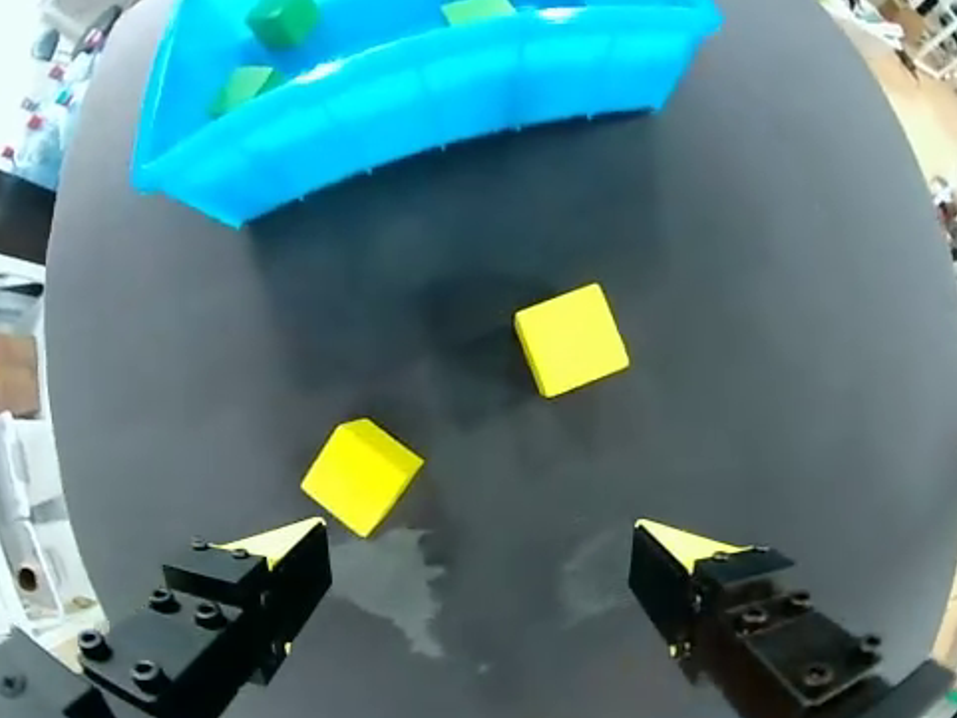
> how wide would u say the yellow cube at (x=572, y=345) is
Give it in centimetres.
3.1 centimetres
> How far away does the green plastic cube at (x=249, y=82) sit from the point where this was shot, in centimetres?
14.1 centimetres
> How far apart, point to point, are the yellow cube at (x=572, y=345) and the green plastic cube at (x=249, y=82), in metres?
0.191 metres
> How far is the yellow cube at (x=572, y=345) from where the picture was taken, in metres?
0.135 metres
